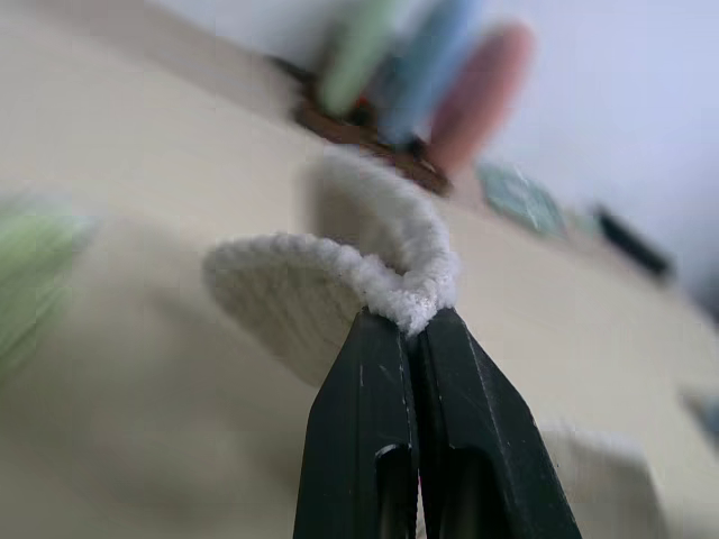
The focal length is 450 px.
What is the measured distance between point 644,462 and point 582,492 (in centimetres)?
9.4

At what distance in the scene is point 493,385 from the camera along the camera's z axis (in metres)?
0.067

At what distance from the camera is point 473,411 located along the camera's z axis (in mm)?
63

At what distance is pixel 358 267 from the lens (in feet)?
0.295

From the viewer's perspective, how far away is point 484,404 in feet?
0.209

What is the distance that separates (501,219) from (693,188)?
1.704 ft

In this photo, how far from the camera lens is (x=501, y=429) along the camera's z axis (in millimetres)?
61

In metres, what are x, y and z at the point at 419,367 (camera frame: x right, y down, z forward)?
(0.010, 0.016, 0.073)

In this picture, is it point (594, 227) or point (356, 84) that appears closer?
point (356, 84)

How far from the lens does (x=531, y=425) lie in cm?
6.3

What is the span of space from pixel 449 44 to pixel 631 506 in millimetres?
402

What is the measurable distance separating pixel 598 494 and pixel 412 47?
1.369 feet

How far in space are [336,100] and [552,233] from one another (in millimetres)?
396

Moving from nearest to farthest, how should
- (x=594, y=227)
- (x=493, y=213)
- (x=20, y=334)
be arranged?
(x=20, y=334) < (x=493, y=213) < (x=594, y=227)

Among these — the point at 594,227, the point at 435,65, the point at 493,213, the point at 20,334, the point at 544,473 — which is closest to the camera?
the point at 544,473

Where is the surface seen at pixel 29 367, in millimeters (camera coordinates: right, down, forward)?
(-128, 38, 170)

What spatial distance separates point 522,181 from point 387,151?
30.6 centimetres

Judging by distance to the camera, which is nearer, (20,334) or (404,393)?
(404,393)

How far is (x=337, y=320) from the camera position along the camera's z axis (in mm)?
107

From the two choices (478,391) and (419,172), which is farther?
(419,172)

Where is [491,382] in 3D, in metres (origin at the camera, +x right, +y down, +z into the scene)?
(0.020, 0.017, 0.068)

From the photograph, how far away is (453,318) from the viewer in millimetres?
78

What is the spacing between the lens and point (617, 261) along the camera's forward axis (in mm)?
739
